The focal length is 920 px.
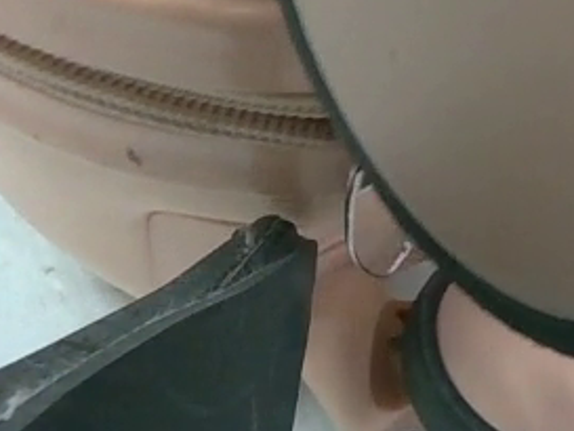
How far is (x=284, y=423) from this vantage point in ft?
0.446

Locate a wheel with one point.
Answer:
(486, 9)

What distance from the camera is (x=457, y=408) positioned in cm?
14.6

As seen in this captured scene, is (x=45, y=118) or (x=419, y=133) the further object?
(x=45, y=118)

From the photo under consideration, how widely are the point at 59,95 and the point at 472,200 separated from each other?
0.084 metres

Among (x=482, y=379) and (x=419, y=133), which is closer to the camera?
(x=419, y=133)

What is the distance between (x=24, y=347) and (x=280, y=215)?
0.100 metres

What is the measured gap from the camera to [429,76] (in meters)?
0.076

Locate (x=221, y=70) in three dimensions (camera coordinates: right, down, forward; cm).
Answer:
(-0.8, -2.0, 12.8)

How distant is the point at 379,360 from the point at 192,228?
40mm

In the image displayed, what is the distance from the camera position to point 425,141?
8.1 centimetres

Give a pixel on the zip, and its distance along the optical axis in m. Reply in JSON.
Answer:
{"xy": [66, 80], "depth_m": 0.142}

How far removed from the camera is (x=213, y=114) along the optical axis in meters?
0.136

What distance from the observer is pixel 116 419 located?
0.254 feet

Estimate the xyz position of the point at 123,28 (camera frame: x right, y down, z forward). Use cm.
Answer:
(-2.2, -2.5, 12.8)

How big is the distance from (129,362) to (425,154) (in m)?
0.035

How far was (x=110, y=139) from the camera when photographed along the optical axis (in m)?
0.149

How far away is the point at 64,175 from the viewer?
0.171 meters
